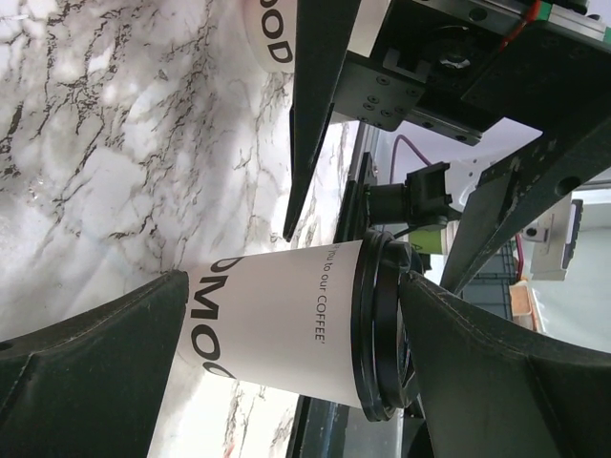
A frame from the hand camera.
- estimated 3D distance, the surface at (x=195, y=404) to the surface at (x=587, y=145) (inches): 8.9
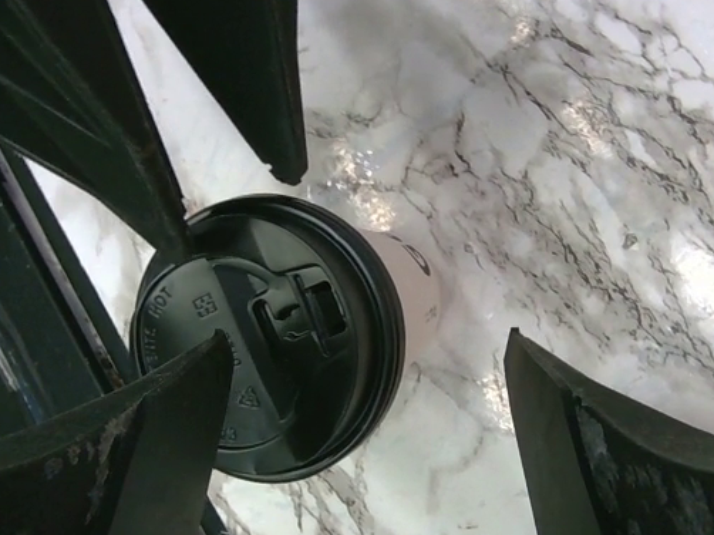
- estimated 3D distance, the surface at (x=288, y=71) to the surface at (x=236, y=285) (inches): 2.5
